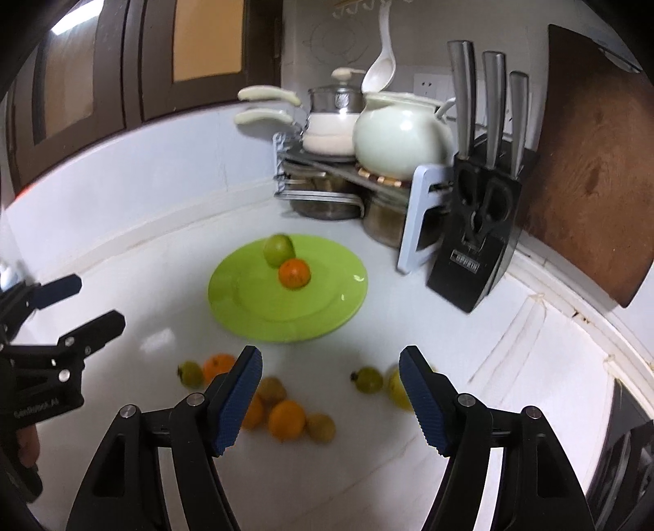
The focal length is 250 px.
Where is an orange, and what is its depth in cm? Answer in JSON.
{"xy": [294, 274], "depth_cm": 32.6}
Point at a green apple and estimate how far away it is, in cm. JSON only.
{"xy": [279, 249], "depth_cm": 35.7}
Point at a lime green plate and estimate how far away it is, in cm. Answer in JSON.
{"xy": [253, 302], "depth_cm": 32.3}
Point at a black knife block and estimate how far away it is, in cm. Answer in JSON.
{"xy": [478, 237], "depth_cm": 26.8}
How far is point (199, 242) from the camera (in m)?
0.453
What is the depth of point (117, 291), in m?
0.333
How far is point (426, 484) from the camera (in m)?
0.157
